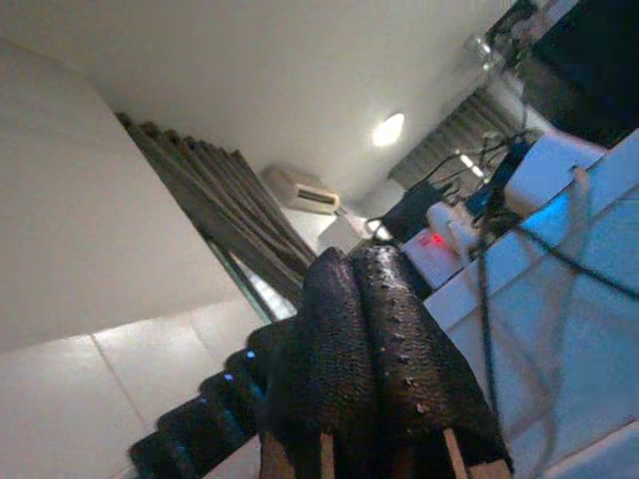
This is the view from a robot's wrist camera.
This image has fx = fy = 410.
In the real scene, the surface at (353, 336) and the surface at (445, 200) are separated by 41.9 cm, point to point.
The Euclidean distance from the surface at (525, 61) to the surface at (86, 343) measures 100.3 cm.
The surface at (525, 61) has a depth from the camera of 53.1 cm.
In this image, the depth of the surface at (86, 343) is roughly 91.2 cm.
The camera is separated from the surface at (353, 336) by 6.4 cm.
The camera sees the surface at (437, 193) at a depth of 46.6 cm.
The camera sees the surface at (445, 200) at a depth of 45.6 cm.
